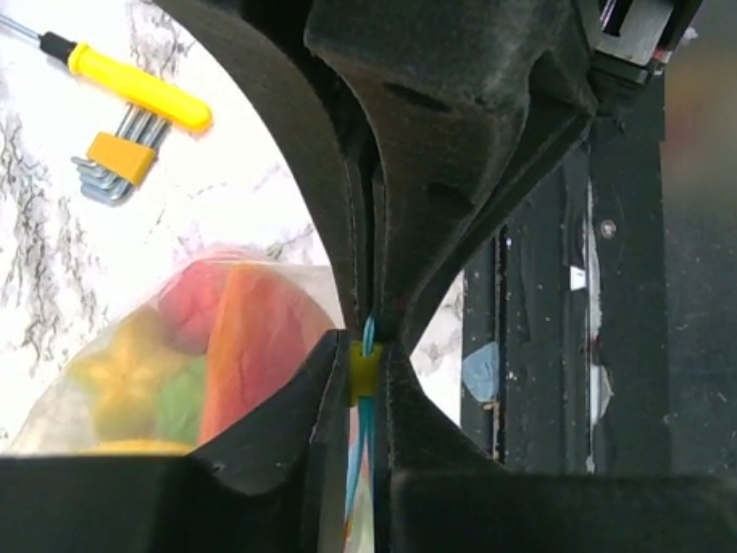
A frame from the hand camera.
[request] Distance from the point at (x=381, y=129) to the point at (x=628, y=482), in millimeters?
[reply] Around 60 mm.
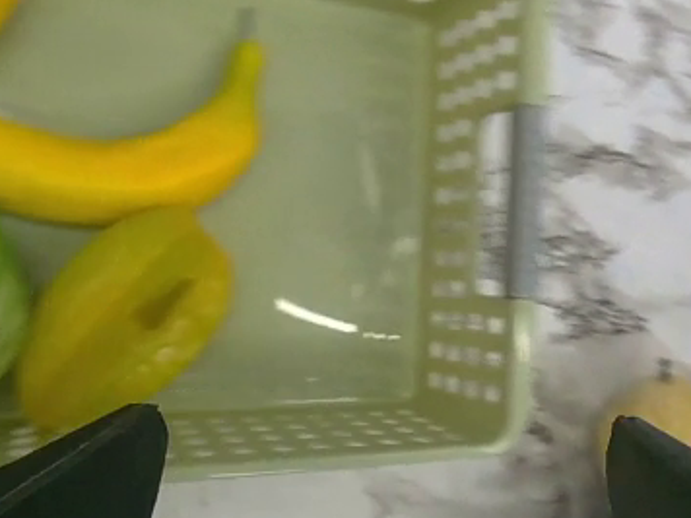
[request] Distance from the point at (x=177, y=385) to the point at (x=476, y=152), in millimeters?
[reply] Around 167 mm.
